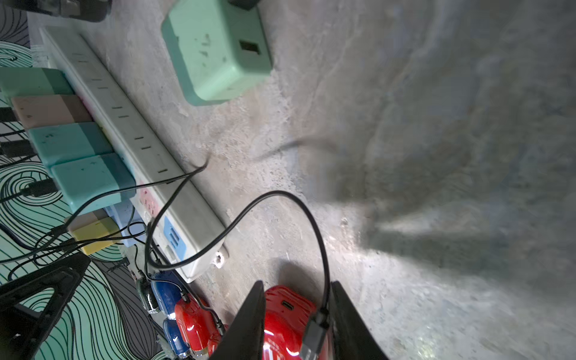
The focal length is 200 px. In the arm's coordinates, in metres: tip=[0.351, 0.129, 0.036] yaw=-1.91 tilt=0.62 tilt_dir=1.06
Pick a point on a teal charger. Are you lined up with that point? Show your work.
Teal charger: pixel (88, 176)
Where the gripper would land if it went straight down: (327, 250)
Error right in the image ≈ -0.196 m
Error up in the image ≈ 0.019 m
Image right, in the arm's axes = (cos(yaw), sin(yaw)) = (cos(-1.91), sin(-1.91)) = (-0.333, -0.943)
Image up, in the arm's axes = (-sin(yaw), cos(yaw)) = (0.943, -0.333)
Move = error right · image right + error up · image up = -0.196 · (-0.333, -0.943) + 0.019 · (0.943, -0.333) = (0.083, 0.179) m
Target = tip + move = (0.351, 0.129) + (0.083, 0.179) = (0.434, 0.308) m
Distance to move = √(0.083² + 0.179²) = 0.197 m
Lined up (within 0.02 m)? 0.197 ≥ 0.02, so no
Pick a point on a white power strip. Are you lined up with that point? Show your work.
White power strip: pixel (189, 226)
Where the gripper would land if it went straight down: (327, 250)
Error right in the image ≈ -0.111 m
Error up in the image ≈ -0.014 m (measured parallel to the ground, though from here the point appears above the landing spot)
Image right, in the arm's axes = (cos(yaw), sin(yaw)) = (cos(-1.91), sin(-1.91)) = (-0.333, -0.943)
Image up, in the arm's axes = (-sin(yaw), cos(yaw)) = (0.943, -0.333)
Move = error right · image right + error up · image up = -0.111 · (-0.333, -0.943) + (-0.014) · (0.943, -0.333) = (0.024, 0.109) m
Target = tip + move = (0.351, 0.129) + (0.024, 0.109) = (0.375, 0.238) m
Distance to move = √(0.024² + 0.109²) = 0.112 m
Lined up (within 0.02 m)? 0.112 ≥ 0.02, so no
